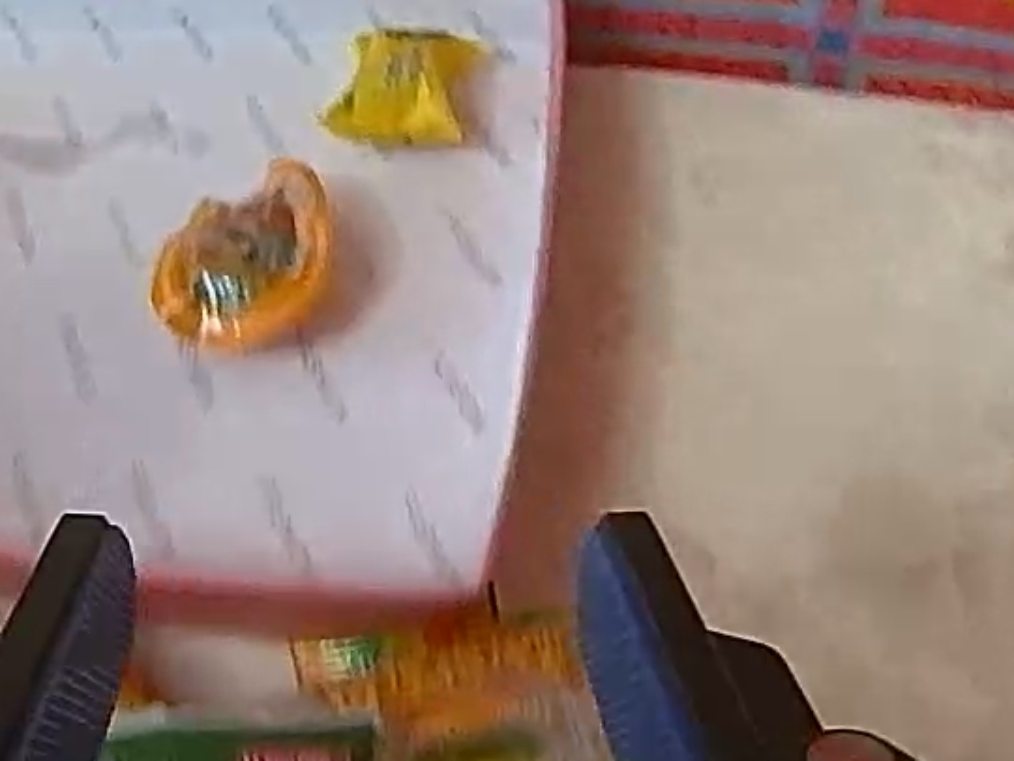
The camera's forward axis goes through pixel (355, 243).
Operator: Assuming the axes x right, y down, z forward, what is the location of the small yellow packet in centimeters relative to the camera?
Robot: (0.7, -3.4, 25.3)
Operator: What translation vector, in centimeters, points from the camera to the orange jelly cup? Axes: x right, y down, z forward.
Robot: (-2.4, 0.4, 22.4)
